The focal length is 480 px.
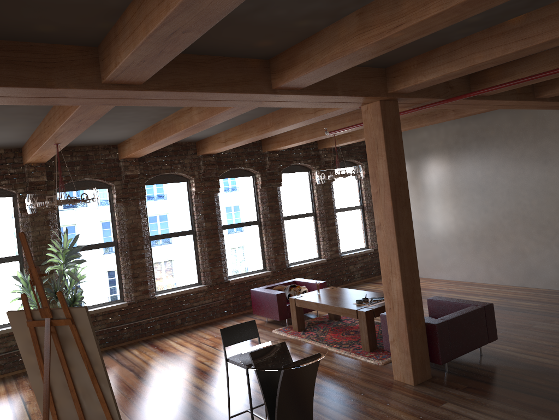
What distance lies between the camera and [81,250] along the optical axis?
26.5 feet

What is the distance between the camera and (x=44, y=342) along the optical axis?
3450mm

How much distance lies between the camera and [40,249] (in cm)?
758

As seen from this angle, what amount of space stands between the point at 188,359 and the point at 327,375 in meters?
2.29

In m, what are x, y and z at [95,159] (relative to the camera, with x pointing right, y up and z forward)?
(-3.08, 0.46, 8.12)

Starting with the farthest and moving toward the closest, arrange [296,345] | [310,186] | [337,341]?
[310,186] > [337,341] > [296,345]

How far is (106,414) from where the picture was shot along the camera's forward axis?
3608 mm

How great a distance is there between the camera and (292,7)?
3173 mm

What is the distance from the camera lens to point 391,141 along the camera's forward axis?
17.3 feet

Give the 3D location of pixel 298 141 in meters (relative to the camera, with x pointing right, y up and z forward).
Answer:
(0.35, 0.84, 8.93)

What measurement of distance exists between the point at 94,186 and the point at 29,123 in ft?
8.44

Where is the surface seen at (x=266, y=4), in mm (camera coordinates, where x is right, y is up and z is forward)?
(-81, 1159, 3060)

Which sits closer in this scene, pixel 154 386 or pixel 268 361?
pixel 268 361

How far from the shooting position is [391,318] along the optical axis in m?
5.35

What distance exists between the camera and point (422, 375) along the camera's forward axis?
5.23 metres

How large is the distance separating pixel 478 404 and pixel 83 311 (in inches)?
144

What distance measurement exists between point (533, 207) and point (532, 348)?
3.55 meters

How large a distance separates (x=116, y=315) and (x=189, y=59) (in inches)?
224

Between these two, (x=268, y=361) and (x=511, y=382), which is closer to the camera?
(x=268, y=361)

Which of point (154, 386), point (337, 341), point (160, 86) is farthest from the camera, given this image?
point (337, 341)

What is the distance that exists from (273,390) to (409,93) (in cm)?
335

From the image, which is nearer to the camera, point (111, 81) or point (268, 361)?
point (111, 81)

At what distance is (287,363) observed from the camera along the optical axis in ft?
11.9
